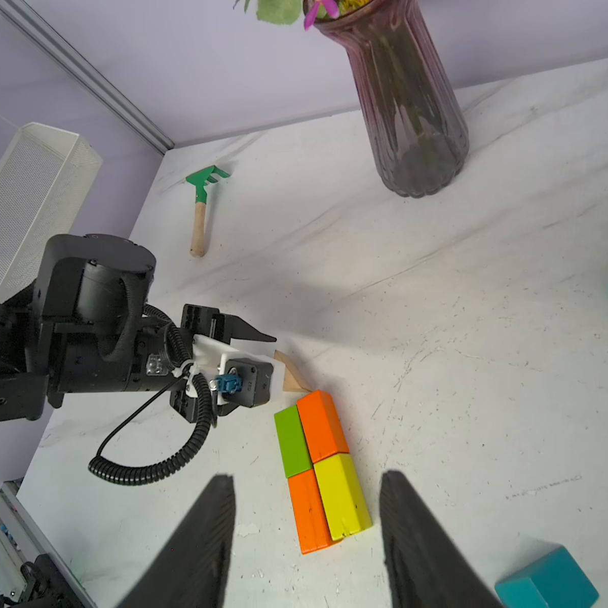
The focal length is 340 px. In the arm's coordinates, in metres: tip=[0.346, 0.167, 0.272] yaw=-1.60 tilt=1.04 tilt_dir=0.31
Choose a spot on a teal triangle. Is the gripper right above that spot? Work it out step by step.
Teal triangle: pixel (546, 581)
Spot straight below the gripper: (451, 492)
Gap right in the image ≈ 0.054 m
Gap up in the image ≈ -0.049 m
Image right, in the arm's axes = (cos(yaw), sin(yaw)) = (cos(-1.60), sin(-1.60)) = (-0.029, -1.000)
Image up, in the arm's axes = (-sin(yaw), cos(yaw)) = (1.000, -0.029)
Move = gap right × image right + gap up × image up = 0.054 × (-0.029, -1.000) + (-0.049) × (1.000, -0.029) = (-0.051, -0.053) m
Target = tip + move = (0.346, 0.167) + (-0.051, -0.053) = (0.295, 0.114) m
Length of the move = √((-0.051)² + (-0.053)²) = 0.074 m
Lined up (within 0.02 m)? 0.074 ≥ 0.02, so no
